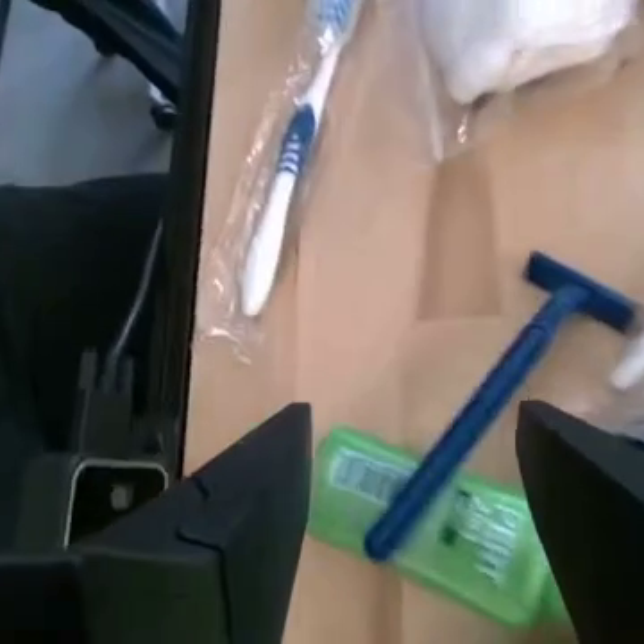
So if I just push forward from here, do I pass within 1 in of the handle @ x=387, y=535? no
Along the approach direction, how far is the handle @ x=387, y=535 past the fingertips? Roughly 0.038 m.
